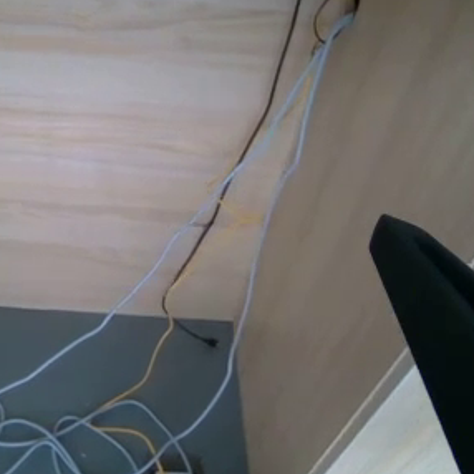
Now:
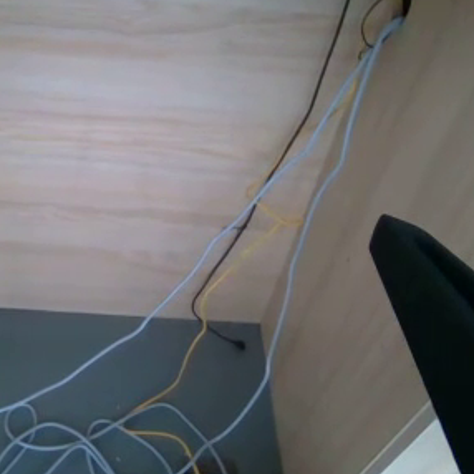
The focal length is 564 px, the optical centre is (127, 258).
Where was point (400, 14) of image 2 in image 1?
[351, 9]
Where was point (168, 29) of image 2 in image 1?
[123, 25]
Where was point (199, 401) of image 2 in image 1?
[167, 399]
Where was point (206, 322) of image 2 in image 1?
[173, 319]
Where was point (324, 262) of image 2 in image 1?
[284, 259]
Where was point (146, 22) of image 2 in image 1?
[101, 18]
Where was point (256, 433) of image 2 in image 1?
[219, 429]
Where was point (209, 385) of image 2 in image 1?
[177, 382]
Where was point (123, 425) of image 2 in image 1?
[90, 421]
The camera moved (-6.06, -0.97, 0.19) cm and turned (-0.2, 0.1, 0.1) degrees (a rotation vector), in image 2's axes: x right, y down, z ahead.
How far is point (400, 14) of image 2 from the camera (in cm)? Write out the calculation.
Same point in image 1: (351, 9)
Lens distortion: small
Corrected for the turn = (351, 9) rotated by (0.2, -0.1, -0.1) degrees = (350, 6)
Disparity in x = 350 - 400 = -50 px
Pixels from centre = 350 - 127 = 223 px
Depth = (focal length · move right - pixels from centre · move ahead) / disparity = (564 · (-6.06) - 223 · 0.19) / (-50) = (-3417.84 - 42.37) / (-50) = -3460.21 / (-50) = 69.2 cm
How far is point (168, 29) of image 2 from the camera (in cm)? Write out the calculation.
Same point in image 1: (123, 25)
Lens distortion: small
Corrected for the turn = (123, 25) rotated by (0.2, -0.1, -0.1) degrees = (122, 23)
Disparity in x = 122 - 168 = -46 px
Pixels from centre = 122 - 127 = -5 px
Depth = (focal length · move right - pixels from centre · move ahead) / disparity = (564 · (-6.06) - (-5) · 0.19) / (-46) = (-3417.84 - (-0.95)) / (-46) = -3416.89 / (-46) = 74.3 cm
